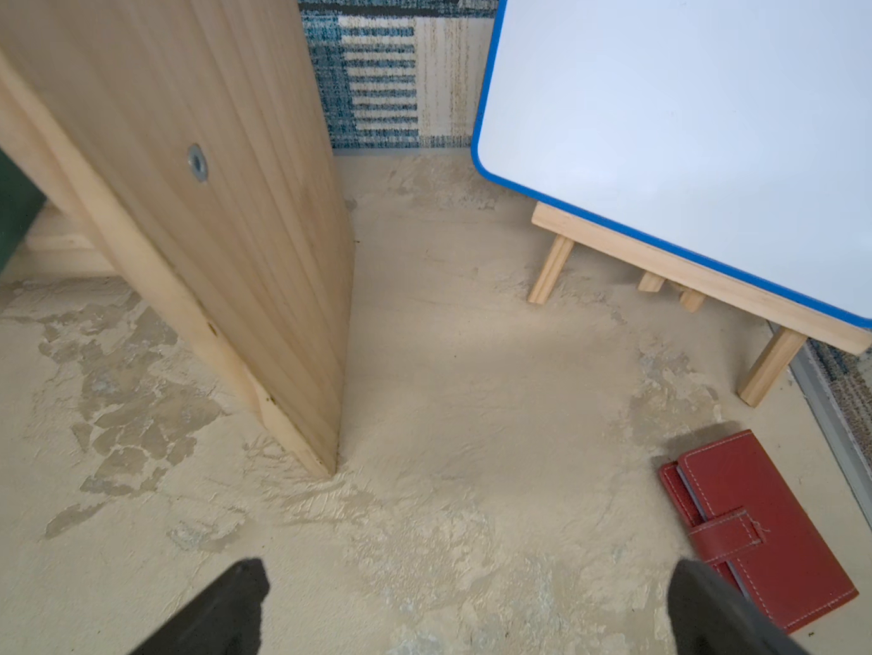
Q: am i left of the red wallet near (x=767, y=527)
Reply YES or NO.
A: YES
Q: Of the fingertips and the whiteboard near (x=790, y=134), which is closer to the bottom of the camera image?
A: the fingertips
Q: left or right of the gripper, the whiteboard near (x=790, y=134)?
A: right
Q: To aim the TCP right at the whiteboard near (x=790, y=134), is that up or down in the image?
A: up
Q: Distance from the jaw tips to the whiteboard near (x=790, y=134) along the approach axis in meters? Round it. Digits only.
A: 0.20
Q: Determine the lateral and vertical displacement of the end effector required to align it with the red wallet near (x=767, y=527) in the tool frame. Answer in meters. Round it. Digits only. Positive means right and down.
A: [0.19, 0.13]
